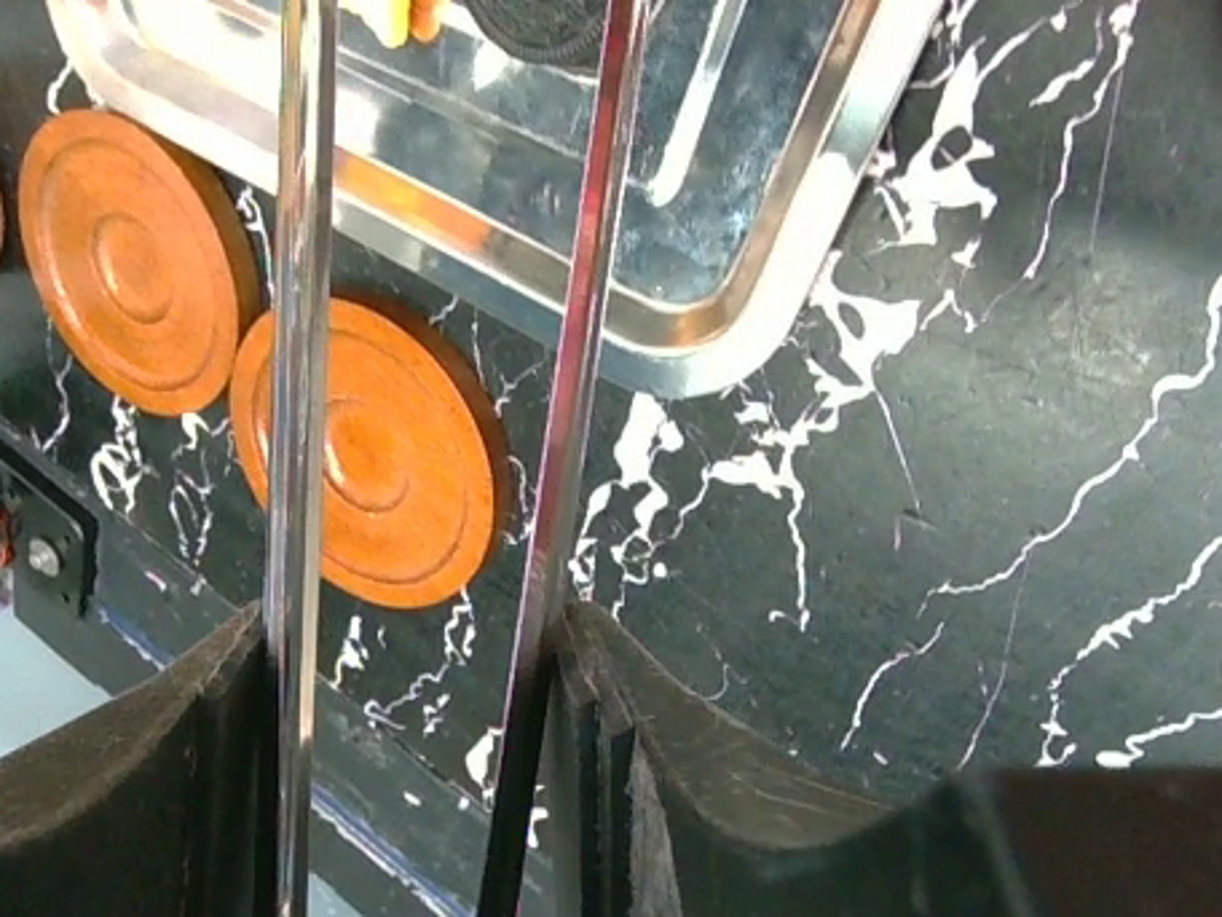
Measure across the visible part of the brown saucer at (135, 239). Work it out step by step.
Physical size ≈ 10.6 cm
Edge pixels: (67, 112), (211, 400)
Apparent size = √((211 - 67)² + (400 - 112)²) = 322 px
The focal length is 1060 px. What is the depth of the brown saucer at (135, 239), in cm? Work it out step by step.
Distance = focal length × physical size / apparent size = 1060 × 10.6 / 322 = 34.9 cm
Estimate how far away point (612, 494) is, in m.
0.305
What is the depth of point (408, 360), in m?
0.312
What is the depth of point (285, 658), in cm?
12.7
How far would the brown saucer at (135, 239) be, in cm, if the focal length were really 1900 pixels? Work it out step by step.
Distance = focal length × physical size / apparent size = 1900 × 10.6 / 322 = 62.5 cm
